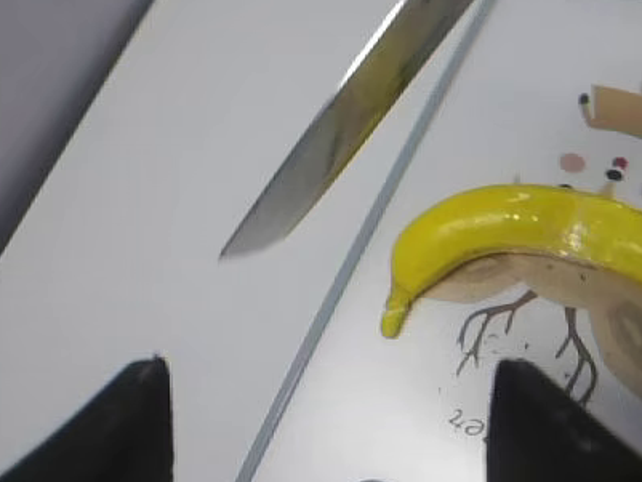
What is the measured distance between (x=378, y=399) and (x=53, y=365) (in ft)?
0.69

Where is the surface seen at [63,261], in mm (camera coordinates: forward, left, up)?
(508, 166, -13)

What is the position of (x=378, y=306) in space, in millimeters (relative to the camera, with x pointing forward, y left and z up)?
(427, -31, -35)

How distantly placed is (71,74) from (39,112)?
34 mm

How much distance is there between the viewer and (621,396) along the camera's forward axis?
0.38 m

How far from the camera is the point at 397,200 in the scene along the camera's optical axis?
1.443 feet

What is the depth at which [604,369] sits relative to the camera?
1.263ft

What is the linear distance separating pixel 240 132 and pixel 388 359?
0.17 m

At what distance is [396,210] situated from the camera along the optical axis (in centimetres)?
43.9

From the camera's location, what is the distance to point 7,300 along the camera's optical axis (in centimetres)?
51.5

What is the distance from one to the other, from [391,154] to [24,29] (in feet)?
0.79

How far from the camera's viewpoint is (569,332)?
39.4cm

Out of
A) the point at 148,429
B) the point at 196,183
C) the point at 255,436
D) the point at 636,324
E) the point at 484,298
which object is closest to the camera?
the point at 148,429

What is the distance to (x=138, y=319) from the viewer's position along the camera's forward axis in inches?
18.89

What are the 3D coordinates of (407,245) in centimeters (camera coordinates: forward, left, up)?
(40.3, -4.4, -0.2)

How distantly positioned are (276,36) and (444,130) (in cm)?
13.0

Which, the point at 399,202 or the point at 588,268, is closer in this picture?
the point at 588,268

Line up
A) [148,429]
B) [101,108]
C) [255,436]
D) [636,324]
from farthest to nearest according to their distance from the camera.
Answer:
[101,108] > [255,436] > [636,324] > [148,429]

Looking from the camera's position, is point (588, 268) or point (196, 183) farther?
point (196, 183)

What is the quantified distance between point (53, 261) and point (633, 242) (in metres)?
0.35

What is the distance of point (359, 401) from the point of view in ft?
1.38

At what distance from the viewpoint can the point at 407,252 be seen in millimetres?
403

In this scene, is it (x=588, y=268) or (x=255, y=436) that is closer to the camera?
(x=588, y=268)
